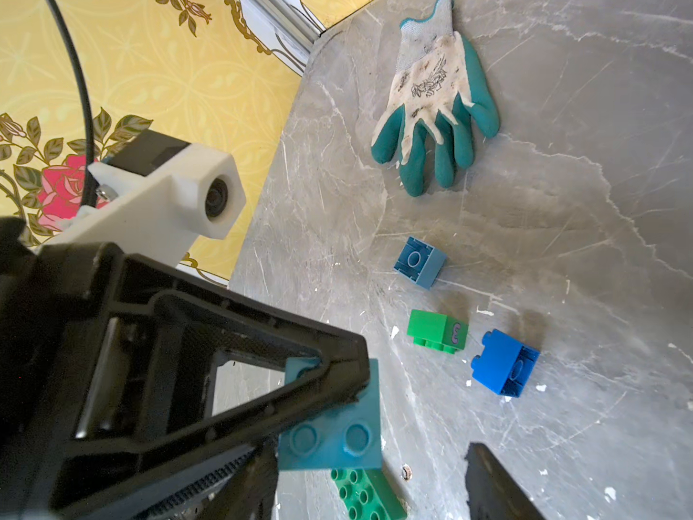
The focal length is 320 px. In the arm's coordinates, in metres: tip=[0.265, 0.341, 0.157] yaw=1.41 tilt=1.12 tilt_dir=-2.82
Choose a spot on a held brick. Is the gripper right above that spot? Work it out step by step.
Held brick: pixel (330, 436)
Going straight down, the gripper lands at: (540, 456)
Gap right in the image ≈ -0.012 m
Gap up in the image ≈ 0.006 m
Image right, in the arm's axes = (cos(yaw), sin(yaw)) = (cos(1.41), sin(1.41)) = (0.160, 0.987)
Image up, in the arm's axes = (-sin(yaw), cos(yaw)) = (-0.987, 0.160)
Move = gap right × image right + gap up × image up = -0.012 × (0.160, 0.987) + 0.006 × (-0.987, 0.160) = (-0.008, -0.011) m
Target = tip + move = (0.265, 0.341) + (-0.008, -0.011) = (0.257, 0.330) m
Length of the move = √((-0.008)² + (-0.011)²) = 0.014 m
Lined up (within 0.02 m)? 0.014 < 0.02, so yes
